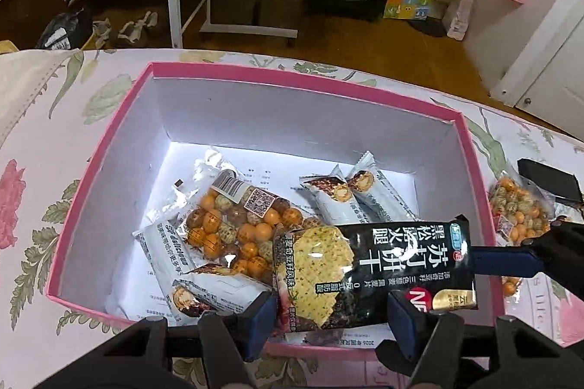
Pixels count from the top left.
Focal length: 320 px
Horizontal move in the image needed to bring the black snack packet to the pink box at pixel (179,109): left.
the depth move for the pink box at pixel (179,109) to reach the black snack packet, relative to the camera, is closer
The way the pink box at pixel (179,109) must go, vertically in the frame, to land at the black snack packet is down.
